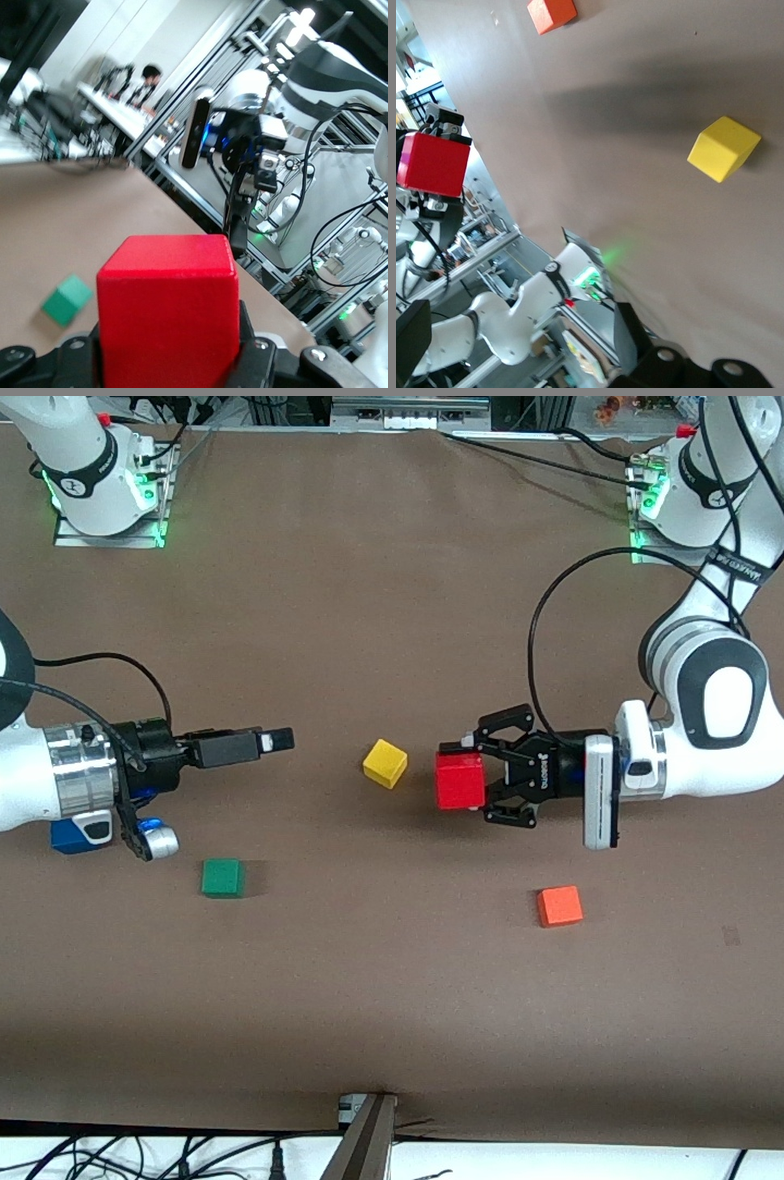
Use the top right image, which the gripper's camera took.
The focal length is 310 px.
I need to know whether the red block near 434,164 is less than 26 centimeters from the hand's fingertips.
Yes.
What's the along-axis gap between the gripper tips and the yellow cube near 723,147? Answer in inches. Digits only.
7.6
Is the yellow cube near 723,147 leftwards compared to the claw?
No.
